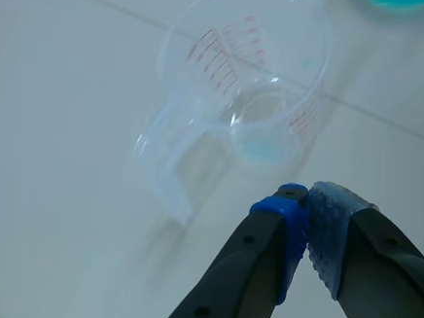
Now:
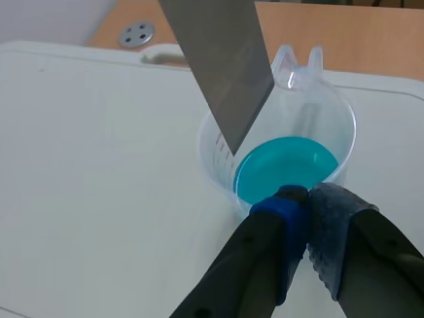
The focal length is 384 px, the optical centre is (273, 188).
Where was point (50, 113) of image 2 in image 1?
out of view
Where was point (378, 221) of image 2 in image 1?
on the gripper
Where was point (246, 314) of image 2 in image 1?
on the gripper
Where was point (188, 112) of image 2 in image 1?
out of view
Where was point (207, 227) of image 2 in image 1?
out of view
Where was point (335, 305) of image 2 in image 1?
[414, 58]
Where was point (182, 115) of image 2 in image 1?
out of view
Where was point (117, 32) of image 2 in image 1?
out of view
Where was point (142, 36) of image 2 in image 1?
out of view
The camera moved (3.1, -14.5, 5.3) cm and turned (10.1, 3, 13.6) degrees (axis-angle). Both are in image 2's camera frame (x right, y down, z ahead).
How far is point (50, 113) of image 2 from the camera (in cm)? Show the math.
Same point in image 1: out of view, so can't triangulate
Depth ≈ 39.0 cm
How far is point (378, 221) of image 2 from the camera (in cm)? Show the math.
Same point in image 1: it moves with the camera, so can't triangulate
Depth ≈ 10.0 cm
